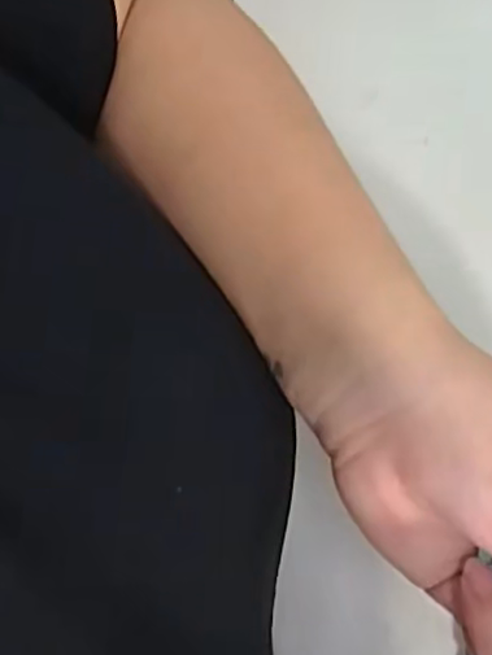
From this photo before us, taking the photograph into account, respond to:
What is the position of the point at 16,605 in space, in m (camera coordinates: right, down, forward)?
(-0.046, 0.055, 0.176)

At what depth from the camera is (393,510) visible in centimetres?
22.3

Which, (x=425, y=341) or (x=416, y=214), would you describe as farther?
(x=416, y=214)

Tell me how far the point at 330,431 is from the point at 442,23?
222 mm

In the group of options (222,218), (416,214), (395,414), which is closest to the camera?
(395,414)

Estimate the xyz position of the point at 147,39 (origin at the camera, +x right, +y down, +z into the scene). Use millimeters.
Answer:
(-39, -115, 296)

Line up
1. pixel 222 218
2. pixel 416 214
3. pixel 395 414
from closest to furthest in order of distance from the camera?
1. pixel 395 414
2. pixel 222 218
3. pixel 416 214

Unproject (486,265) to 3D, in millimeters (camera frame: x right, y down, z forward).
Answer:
(102, -26, 313)

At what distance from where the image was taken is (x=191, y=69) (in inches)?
11.30

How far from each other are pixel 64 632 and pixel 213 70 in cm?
19.4

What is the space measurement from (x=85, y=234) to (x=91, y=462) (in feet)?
0.228

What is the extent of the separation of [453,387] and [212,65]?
0.159 m

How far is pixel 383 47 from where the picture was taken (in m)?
0.353

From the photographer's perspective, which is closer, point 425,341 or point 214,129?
point 425,341

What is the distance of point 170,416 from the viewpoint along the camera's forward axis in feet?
0.755

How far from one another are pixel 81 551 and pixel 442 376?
0.100m

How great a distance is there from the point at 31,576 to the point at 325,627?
0.146 metres

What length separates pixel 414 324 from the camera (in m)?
0.221

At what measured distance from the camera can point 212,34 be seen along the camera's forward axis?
0.964 feet

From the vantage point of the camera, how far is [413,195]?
0.327 metres

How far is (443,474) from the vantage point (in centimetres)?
20.7

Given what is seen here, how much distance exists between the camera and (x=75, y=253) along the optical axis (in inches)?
9.20

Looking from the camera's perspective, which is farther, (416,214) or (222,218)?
(416,214)
